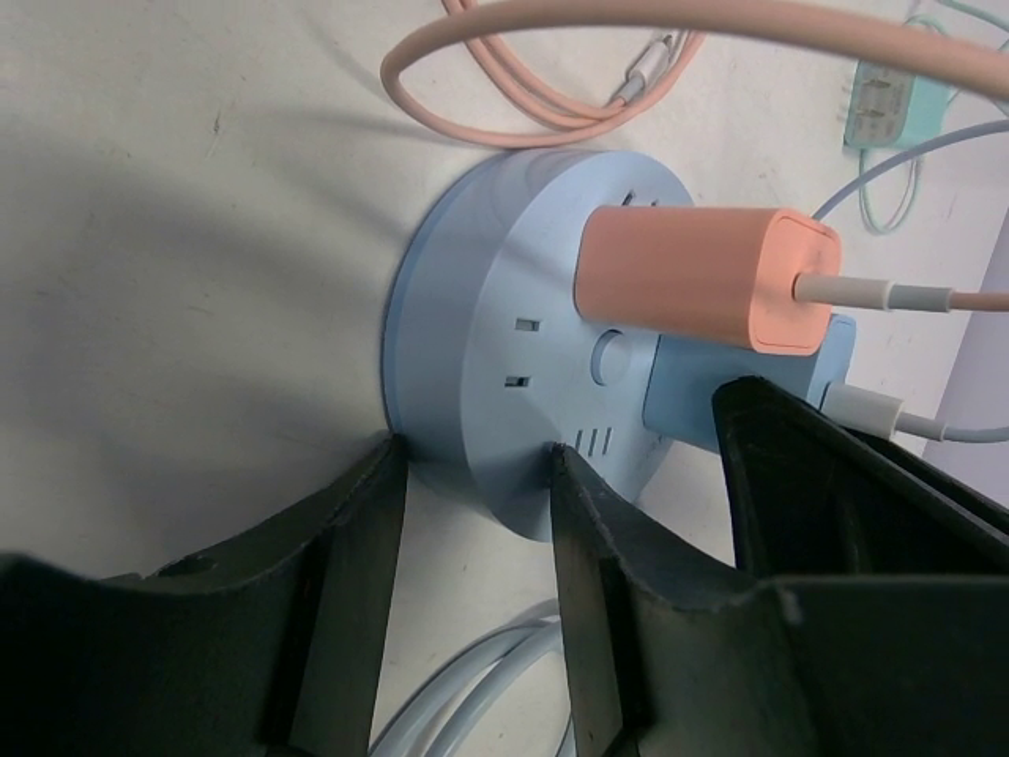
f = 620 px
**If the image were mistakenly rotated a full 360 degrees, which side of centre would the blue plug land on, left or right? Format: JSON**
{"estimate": "right"}

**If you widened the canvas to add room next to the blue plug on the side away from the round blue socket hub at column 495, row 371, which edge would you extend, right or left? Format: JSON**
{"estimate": "right"}

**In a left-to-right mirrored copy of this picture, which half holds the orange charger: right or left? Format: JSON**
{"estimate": "left"}

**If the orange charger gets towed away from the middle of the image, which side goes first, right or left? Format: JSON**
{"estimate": "right"}

